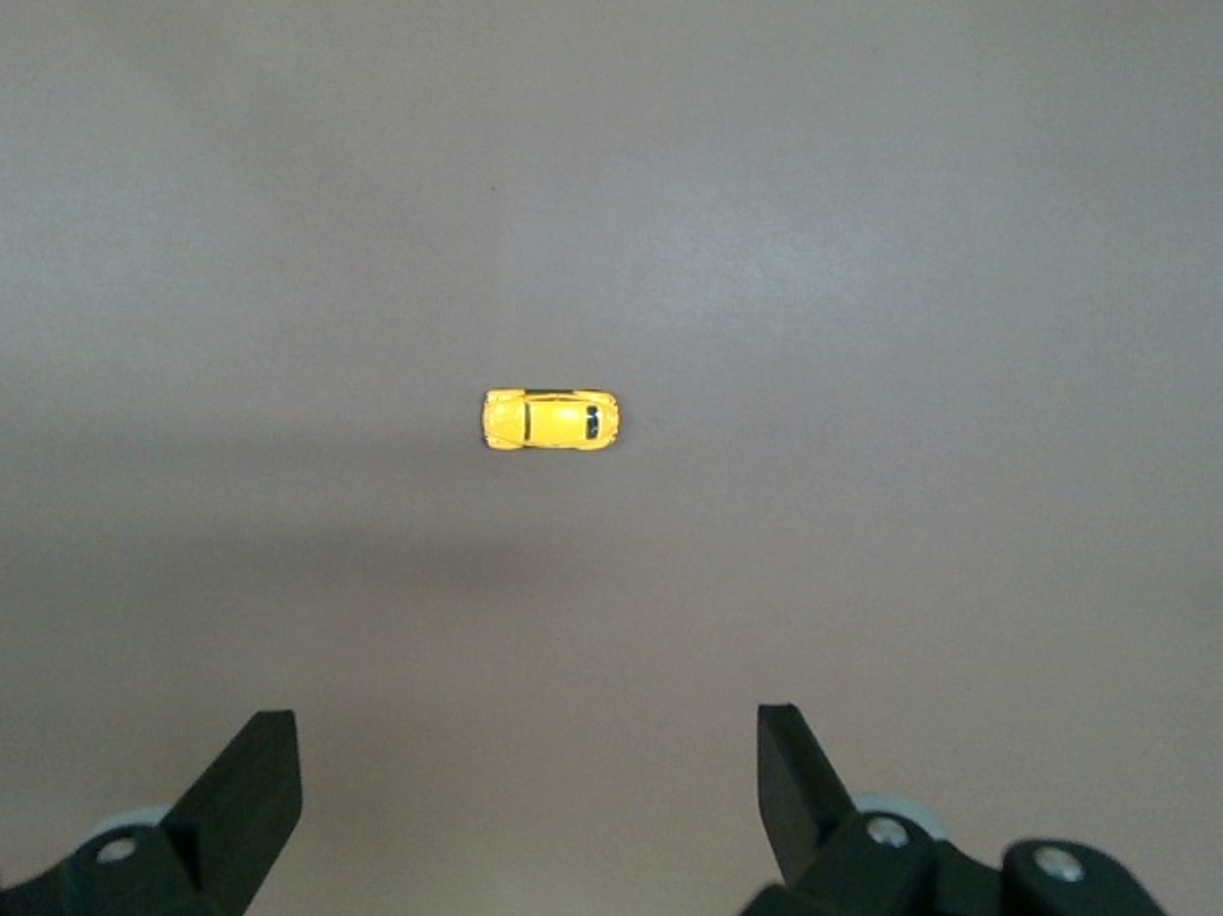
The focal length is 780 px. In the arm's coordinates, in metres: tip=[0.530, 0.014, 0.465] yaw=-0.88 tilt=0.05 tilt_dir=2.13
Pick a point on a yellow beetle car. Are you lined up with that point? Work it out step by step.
Yellow beetle car: pixel (521, 416)
Where the gripper would land: (592, 450)
Offset right in the picture ≈ -0.052 m
Offset up in the picture ≈ 0.028 m
Picture right, in the arm's axes = (cos(yaw), sin(yaw)) = (cos(-0.88), sin(-0.88)) = (0.637, -0.771)
Picture up, in the arm's axes = (-sin(yaw), cos(yaw)) = (0.771, 0.637)
Move = offset right × picture right + offset up × picture up = -0.052 × (0.637, -0.771) + 0.028 × (0.771, 0.637) = (-0.012, 0.058) m
Target = tip + move = (0.530, 0.014) + (-0.012, 0.058) = (0.518, 0.072) m
Length of the move = √((-0.012)² + 0.058²) = 0.059 m
Lined up (within 0.02 m)? 0.059 ≥ 0.02, so no
